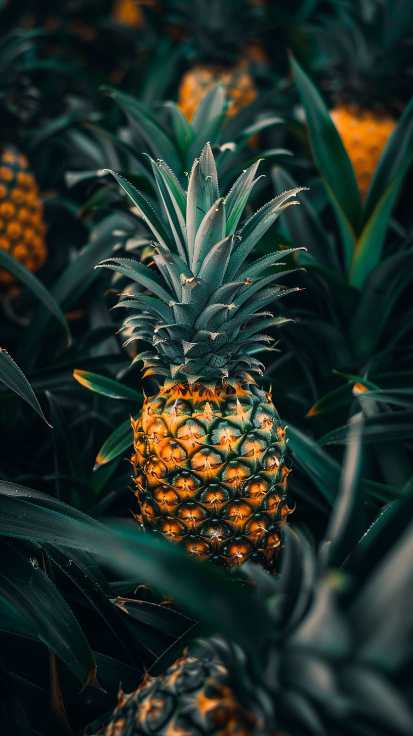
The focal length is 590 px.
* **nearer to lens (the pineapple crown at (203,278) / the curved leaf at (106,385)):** The pineapple crown.
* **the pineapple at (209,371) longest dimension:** 30.3 cm.
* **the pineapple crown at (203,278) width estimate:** 14.7 cm.
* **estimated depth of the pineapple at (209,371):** 43.2 cm.
